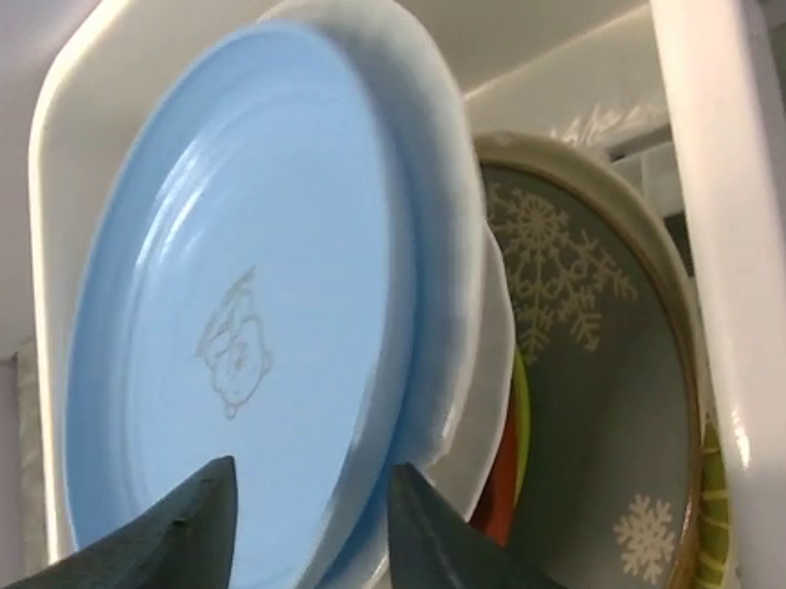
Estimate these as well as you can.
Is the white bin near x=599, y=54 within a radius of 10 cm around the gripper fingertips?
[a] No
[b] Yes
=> a
